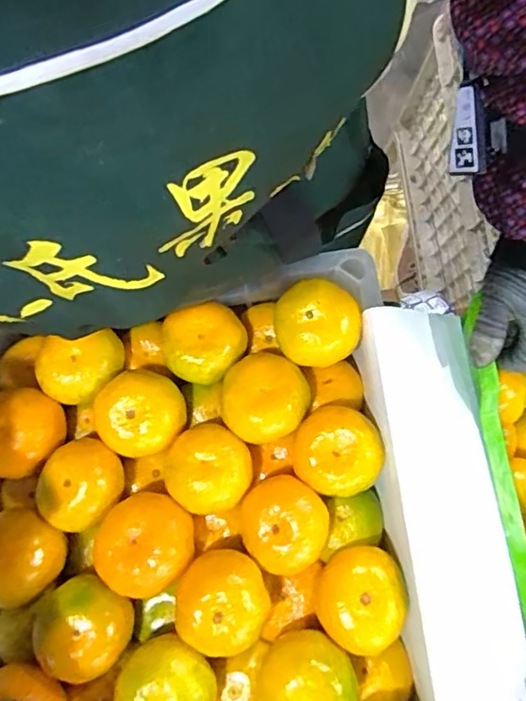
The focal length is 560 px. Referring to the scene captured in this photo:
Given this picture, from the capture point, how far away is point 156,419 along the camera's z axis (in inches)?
17.40

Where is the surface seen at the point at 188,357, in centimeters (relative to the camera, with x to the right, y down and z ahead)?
(-5.8, 0.4, 45.1)

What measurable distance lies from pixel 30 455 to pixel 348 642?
0.888ft

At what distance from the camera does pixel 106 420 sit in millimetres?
447

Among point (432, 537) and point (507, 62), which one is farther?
point (432, 537)

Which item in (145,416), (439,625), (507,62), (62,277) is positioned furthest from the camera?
(145,416)

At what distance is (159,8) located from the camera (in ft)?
0.471

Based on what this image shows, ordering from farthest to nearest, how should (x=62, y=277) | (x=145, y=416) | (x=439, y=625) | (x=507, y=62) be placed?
(x=145, y=416) → (x=439, y=625) → (x=507, y=62) → (x=62, y=277)

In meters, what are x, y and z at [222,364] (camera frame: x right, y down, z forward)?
(-0.031, 0.009, 0.452)

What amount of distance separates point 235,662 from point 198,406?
18.9cm

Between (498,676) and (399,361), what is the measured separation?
0.233 meters

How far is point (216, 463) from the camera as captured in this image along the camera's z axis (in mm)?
430

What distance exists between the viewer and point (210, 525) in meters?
0.457

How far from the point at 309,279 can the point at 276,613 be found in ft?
0.834

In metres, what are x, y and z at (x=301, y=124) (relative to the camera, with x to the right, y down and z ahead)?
(0.016, -0.095, 0.226)

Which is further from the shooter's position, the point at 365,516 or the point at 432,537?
the point at 365,516

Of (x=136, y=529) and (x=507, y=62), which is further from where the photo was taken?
(x=136, y=529)

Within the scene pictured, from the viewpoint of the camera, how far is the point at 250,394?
1.434 feet

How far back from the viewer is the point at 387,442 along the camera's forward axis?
42.2 cm

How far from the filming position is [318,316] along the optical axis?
1.427 feet

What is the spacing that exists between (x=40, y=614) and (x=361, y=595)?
0.744 ft

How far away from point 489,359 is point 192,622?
0.288m

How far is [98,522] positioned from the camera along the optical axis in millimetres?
439
